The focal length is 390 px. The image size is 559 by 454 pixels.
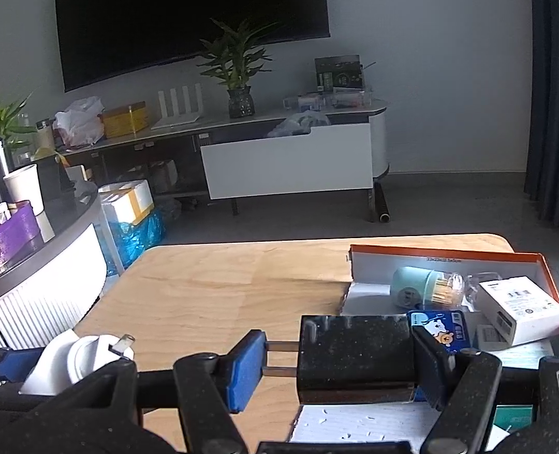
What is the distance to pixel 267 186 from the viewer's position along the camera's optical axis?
4.720 feet

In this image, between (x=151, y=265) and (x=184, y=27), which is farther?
(x=184, y=27)

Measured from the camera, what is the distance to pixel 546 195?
1220 millimetres

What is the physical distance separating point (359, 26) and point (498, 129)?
2.542 ft

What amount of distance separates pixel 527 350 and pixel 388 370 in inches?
9.42

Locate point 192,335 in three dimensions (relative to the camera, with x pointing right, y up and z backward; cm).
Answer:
(-9.9, -11.8, -40.6)

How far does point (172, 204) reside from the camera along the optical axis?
1705 mm

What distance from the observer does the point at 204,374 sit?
0.274 feet

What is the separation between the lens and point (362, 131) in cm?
127.8

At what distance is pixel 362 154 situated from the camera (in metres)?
1.316

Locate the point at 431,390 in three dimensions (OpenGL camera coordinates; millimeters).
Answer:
(39, -44, -89)

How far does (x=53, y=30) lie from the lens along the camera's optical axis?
5.437 ft

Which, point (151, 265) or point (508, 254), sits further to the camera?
point (151, 265)

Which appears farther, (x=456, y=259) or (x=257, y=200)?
(x=257, y=200)

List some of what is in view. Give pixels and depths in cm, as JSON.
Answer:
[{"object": "orange-rimmed tray", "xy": [547, 281], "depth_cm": 32.1}, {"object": "mint toothpick jar", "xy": [422, 288], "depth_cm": 35.9}, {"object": "curved counter", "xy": [11, 264], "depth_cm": 52.8}, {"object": "white box", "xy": [520, 308], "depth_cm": 27.4}, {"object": "black charger block", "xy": [355, 360], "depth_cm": 11.0}]

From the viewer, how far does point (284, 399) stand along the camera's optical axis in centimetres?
29.8

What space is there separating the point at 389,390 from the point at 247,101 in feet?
4.937

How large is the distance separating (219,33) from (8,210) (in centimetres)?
117.1
